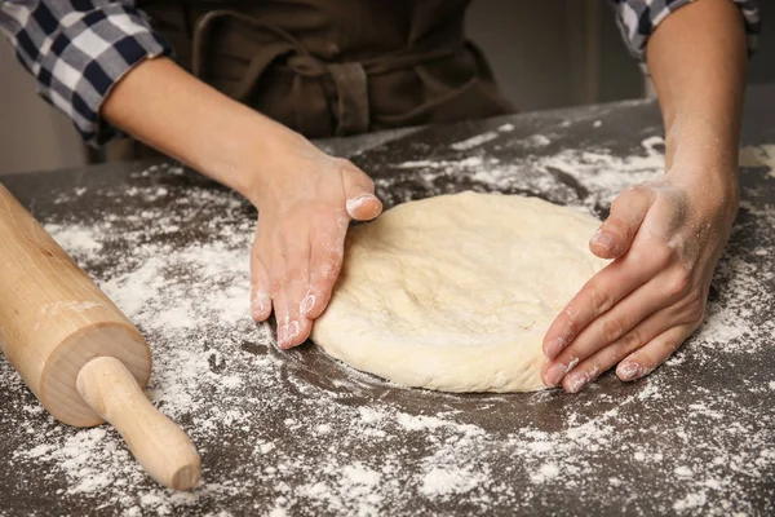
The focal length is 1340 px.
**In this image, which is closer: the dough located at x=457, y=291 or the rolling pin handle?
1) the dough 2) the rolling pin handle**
2

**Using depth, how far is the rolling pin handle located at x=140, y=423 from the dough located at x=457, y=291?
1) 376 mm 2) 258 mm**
2

